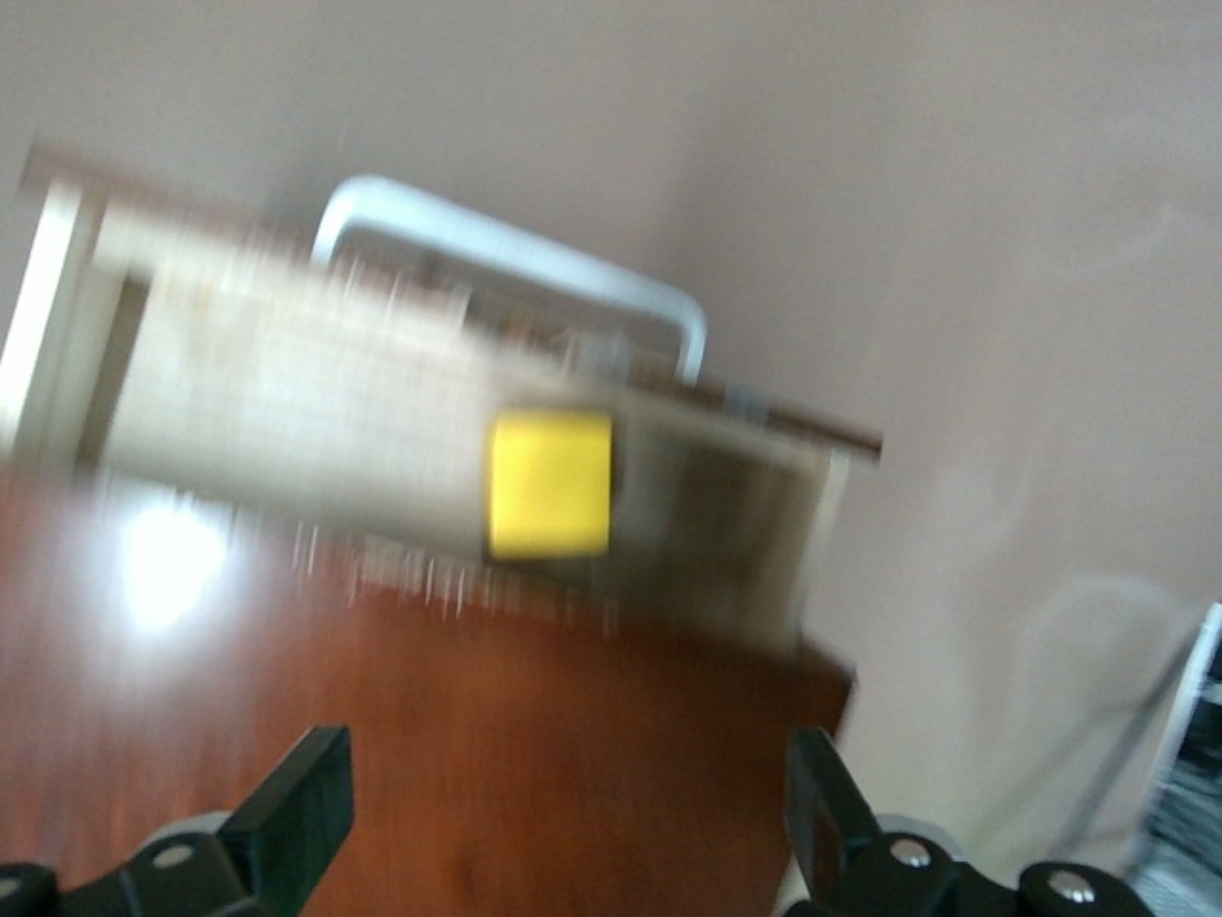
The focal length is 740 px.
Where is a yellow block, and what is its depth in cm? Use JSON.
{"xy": [548, 457], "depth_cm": 31.1}
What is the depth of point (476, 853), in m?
0.273
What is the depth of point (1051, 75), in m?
0.533
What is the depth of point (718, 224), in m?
0.485
